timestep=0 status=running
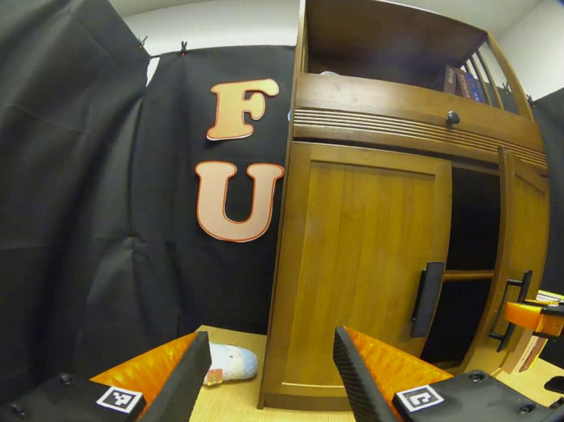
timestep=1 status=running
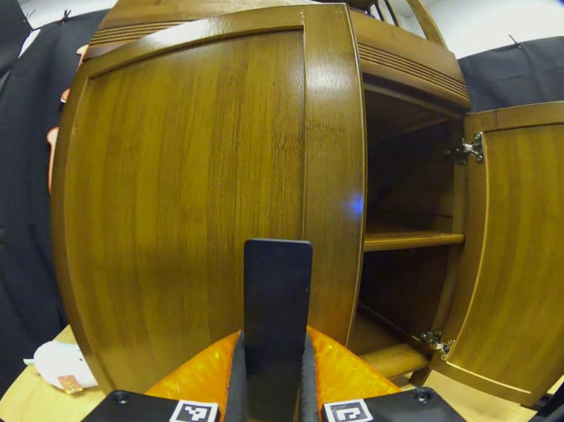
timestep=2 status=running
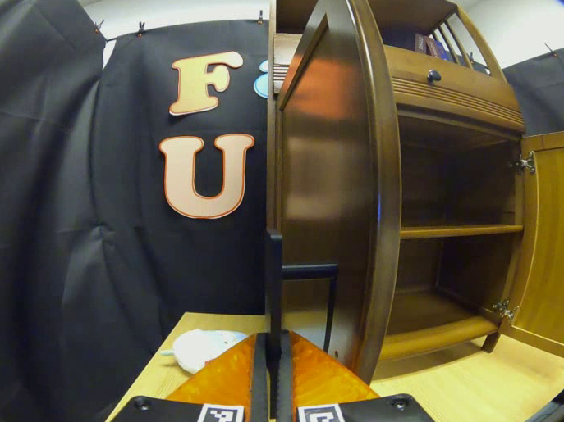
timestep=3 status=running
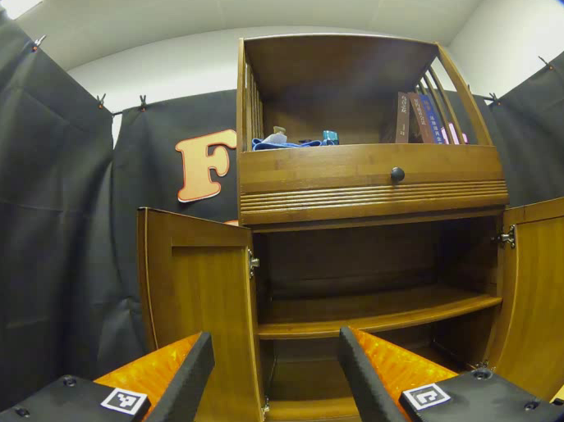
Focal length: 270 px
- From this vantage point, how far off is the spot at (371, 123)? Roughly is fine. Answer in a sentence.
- From the lens, the spot at (371, 123) is about 80 cm away.
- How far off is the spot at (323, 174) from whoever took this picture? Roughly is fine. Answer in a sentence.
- Looking through the camera, the spot at (323, 174) is about 43 cm away.
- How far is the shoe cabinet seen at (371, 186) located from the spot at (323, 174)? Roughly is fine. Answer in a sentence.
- Going straight from the shoe cabinet seen at (371, 186) to the spot at (323, 174) covers 8 cm.
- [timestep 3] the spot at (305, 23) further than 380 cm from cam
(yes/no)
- No.
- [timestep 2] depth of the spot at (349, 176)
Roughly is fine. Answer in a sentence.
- Relative to the camera, the spot at (349, 176) sits at a depth of 15 cm.
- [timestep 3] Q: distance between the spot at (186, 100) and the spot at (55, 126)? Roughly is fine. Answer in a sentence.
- A straight line from the spot at (186, 100) to the spot at (55, 126) would be 60 cm long.
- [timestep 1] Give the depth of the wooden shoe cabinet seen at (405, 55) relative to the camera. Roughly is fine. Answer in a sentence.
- The distance from the camera to the wooden shoe cabinet seen at (405, 55) is 28 cm.
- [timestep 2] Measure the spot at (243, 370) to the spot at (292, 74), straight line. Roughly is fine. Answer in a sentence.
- The segment joining the spot at (243, 370) and the spot at (292, 74) has a length of 32 cm.
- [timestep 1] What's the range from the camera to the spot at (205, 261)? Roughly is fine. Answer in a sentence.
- The depth at the spot at (205, 261) is 17 cm.
